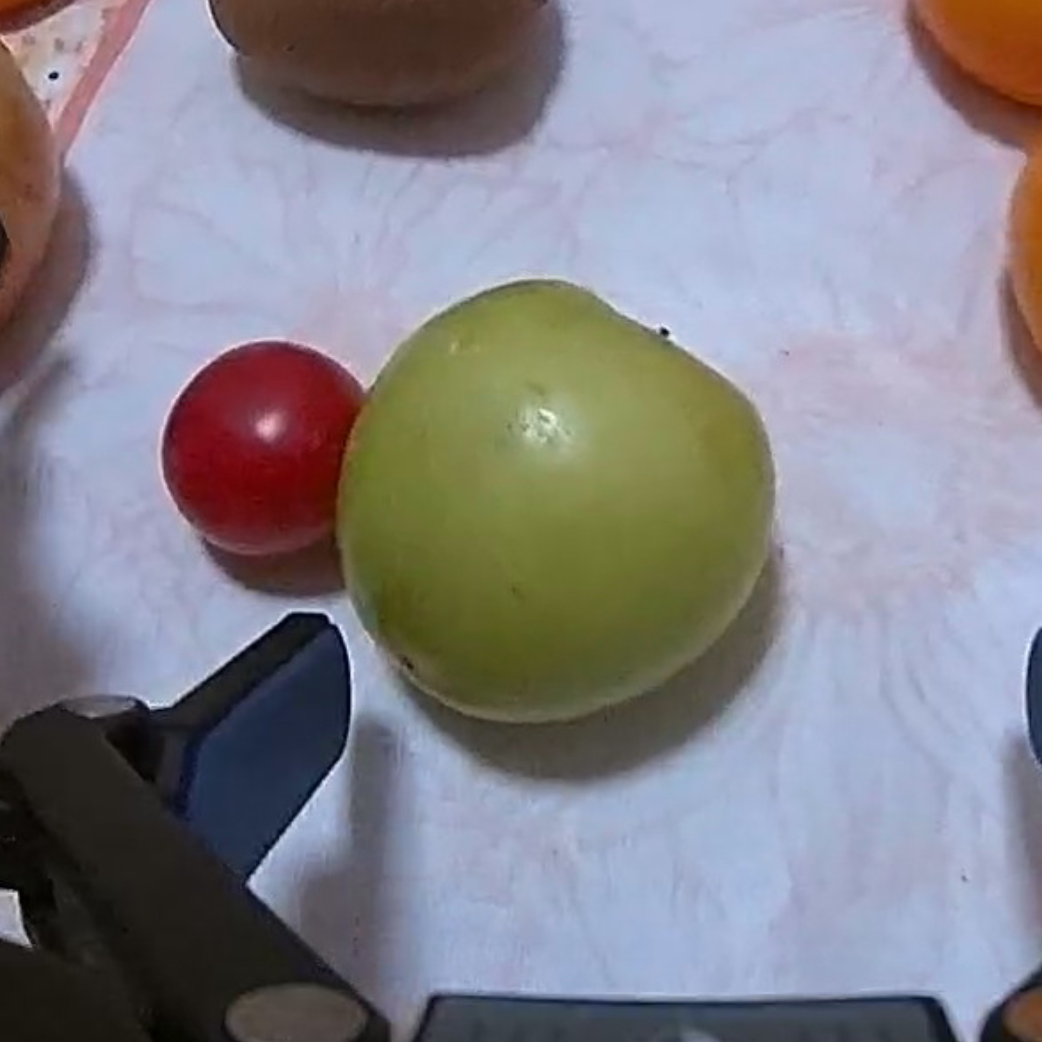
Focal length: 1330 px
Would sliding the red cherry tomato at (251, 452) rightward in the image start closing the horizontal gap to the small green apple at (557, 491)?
yes
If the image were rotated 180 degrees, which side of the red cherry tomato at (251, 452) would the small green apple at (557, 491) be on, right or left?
left
